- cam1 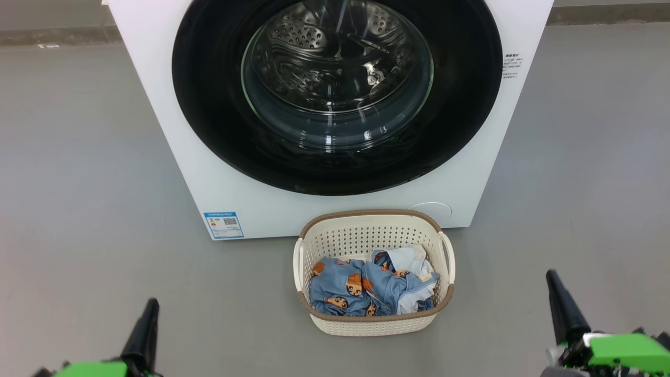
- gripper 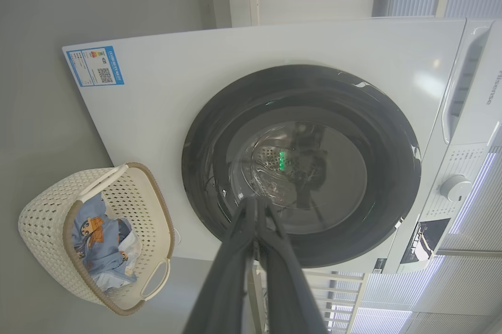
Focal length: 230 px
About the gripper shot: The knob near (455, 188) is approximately 49 mm in width.
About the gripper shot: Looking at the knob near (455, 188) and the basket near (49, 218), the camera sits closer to the basket.
